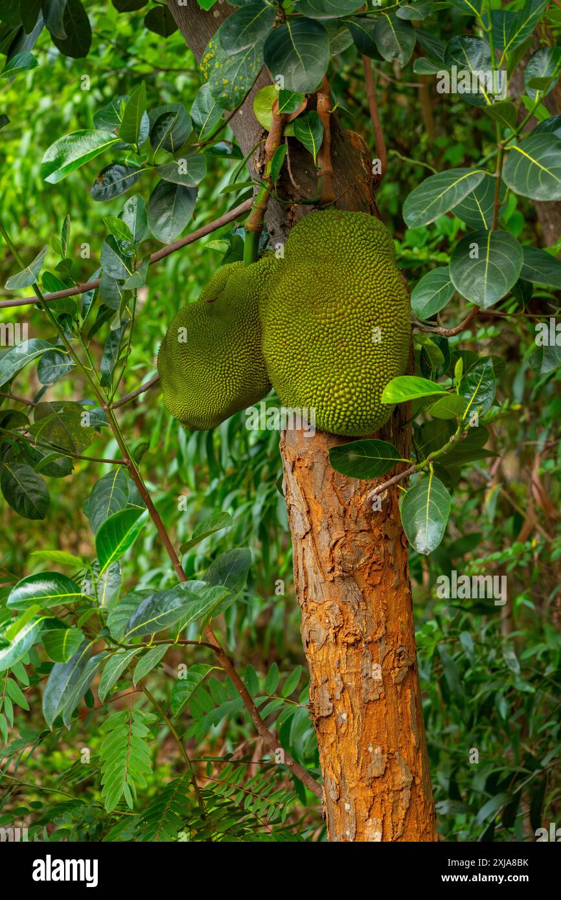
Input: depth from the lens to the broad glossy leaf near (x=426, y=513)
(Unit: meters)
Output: around 1.89 meters
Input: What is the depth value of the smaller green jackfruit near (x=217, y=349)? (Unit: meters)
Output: around 2.16 meters
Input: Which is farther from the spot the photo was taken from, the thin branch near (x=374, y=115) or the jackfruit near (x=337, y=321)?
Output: the thin branch
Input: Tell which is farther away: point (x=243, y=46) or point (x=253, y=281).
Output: point (x=253, y=281)
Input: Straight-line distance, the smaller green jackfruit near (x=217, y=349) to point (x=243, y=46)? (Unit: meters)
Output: around 0.55 meters
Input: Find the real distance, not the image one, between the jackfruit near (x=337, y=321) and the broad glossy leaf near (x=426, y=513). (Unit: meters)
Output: around 0.33 meters
